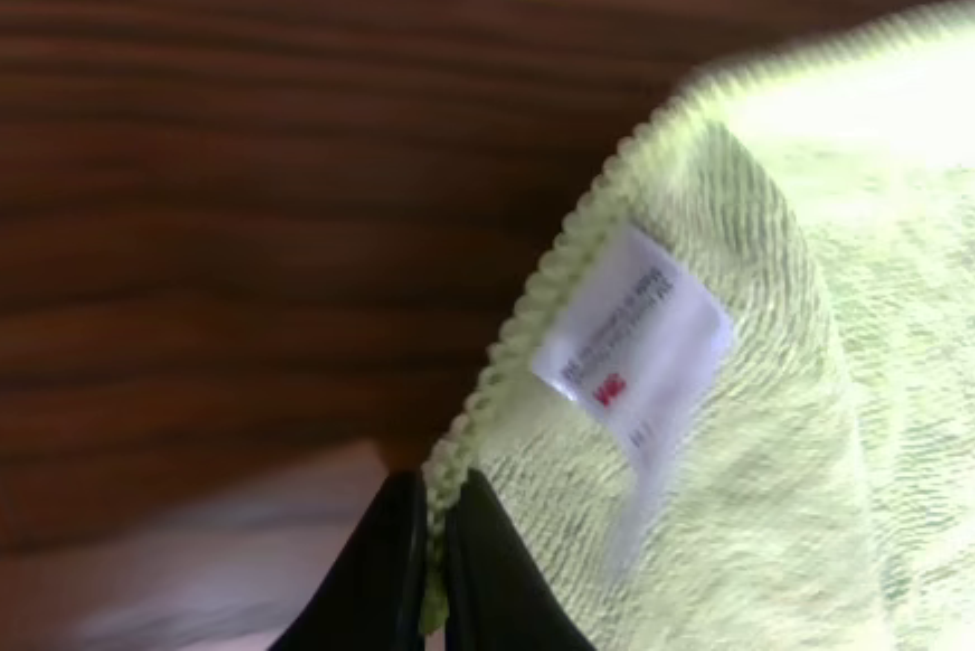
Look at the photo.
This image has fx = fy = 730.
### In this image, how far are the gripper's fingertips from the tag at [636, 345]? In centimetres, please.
about 4.5 cm

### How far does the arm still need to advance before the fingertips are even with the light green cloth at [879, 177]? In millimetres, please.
about 65 mm

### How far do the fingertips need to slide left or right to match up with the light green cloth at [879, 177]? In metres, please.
right: 0.090 m

